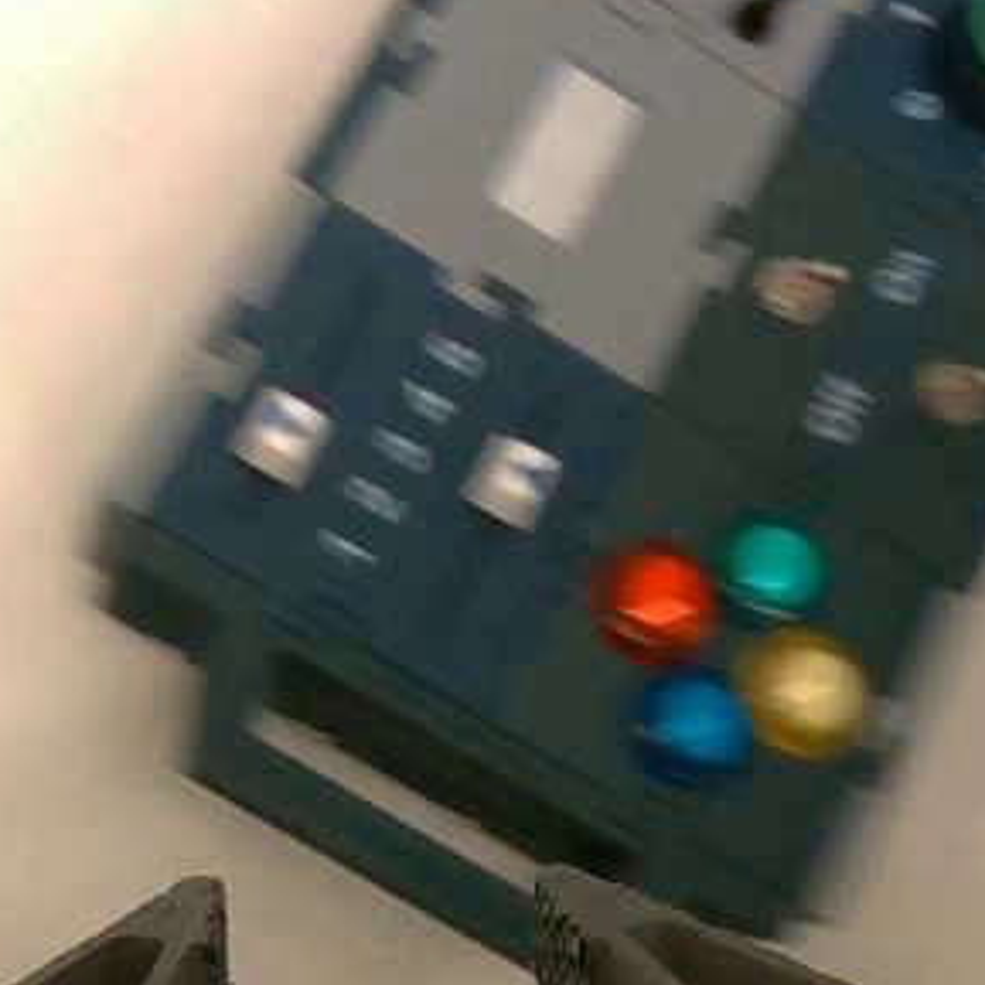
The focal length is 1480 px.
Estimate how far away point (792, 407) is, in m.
0.397
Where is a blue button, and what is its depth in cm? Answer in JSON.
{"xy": [686, 724], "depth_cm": 36.9}
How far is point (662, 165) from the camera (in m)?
0.401
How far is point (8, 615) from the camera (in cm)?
43.3
